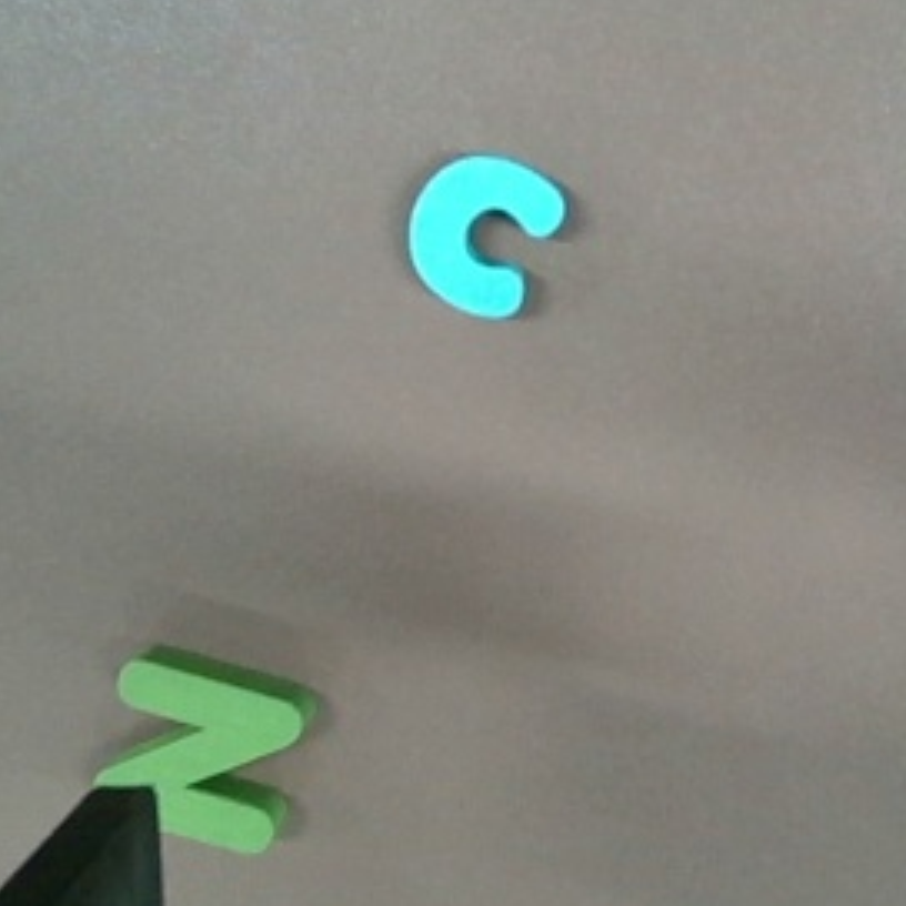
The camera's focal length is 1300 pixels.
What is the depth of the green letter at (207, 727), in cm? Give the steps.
Actual size ≈ 3.1 cm
Endpoints: (178, 834), (225, 664)
Size in the image = √((225 − 178)² + (834 − 664)²) = 176 px
Distance from the camera = focal length × actual size ÷ size in the image = 1300 × 3.1 ÷ 176 = 22.9 cm
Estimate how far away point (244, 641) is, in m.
0.223
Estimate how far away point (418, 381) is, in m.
0.215
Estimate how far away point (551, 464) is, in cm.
21.7
